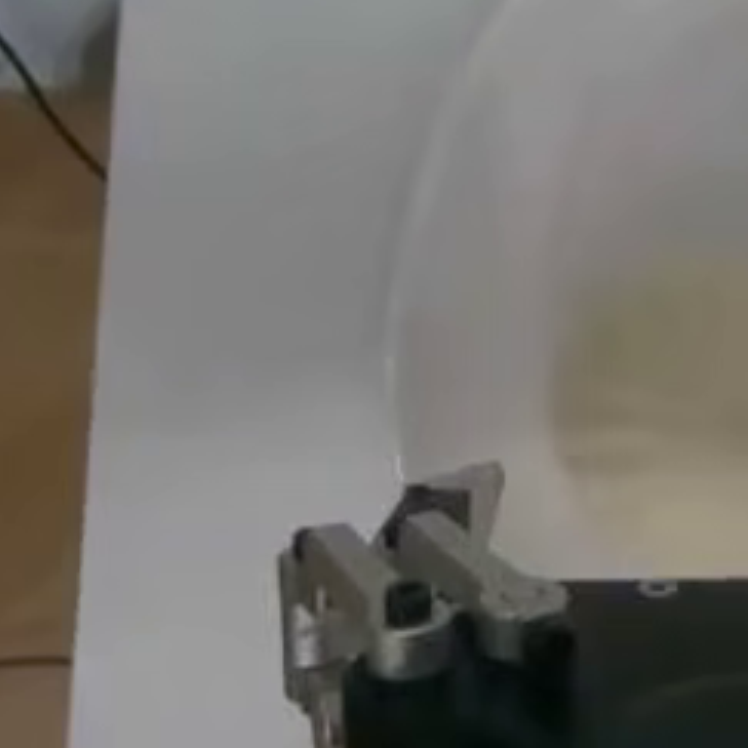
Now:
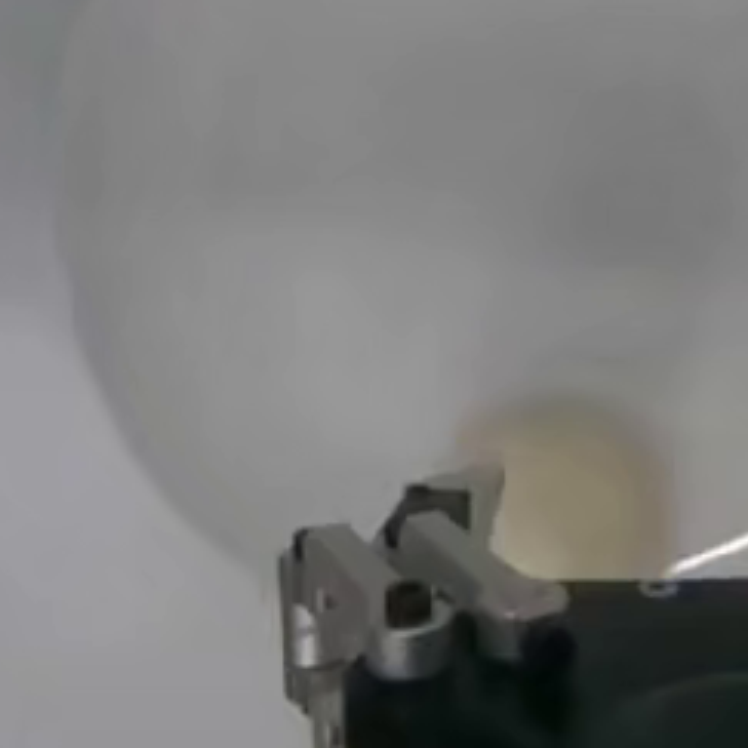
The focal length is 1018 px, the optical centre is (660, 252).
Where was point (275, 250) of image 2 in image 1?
[657, 433]
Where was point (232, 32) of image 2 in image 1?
[603, 154]
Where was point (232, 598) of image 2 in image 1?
out of view
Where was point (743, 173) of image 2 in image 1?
out of view
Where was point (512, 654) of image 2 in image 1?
on the gripper
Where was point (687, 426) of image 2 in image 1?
out of view
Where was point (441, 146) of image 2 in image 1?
out of view
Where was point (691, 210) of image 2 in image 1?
out of view
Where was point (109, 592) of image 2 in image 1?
out of view
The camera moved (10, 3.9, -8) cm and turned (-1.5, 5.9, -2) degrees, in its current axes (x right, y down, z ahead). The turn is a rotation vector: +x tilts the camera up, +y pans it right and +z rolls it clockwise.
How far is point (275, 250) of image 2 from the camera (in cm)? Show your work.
Same point in image 1: (657, 433)
Lens distortion: small
Corrected for the turn = (657, 433) rotated by (1.5, -5.9, 2) degrees = (546, 405)
Parallax in x = 546 - 275 = 271 px
Pixels from centre = 546 - 660 = -114 px
Depth = (focal length * move right - pixels from centre * move ahead) / parallax = (1018 * 10 - (-114) * (-8)) / 271 = (10180 - 912) / 271 = 9268 / 271 = 34.2 cm
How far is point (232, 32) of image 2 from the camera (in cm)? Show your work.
Same point in image 1: (603, 154)
Lens distortion: small
Corrected for the turn = (603, 154) rotated by (1.5, -5.9, 2) degrees = (501, 122)
Parallax in x = 501 - 232 = 269 px
Pixels from centre = 501 - 660 = -159 px
Depth = (focal length * move right - pixels from centre * move ahead) / parallax = (1018 * 10 - (-159) * (-8)) / 269 = (10180 - 1272) / 269 = 8908 / 269 = 33.1 cm
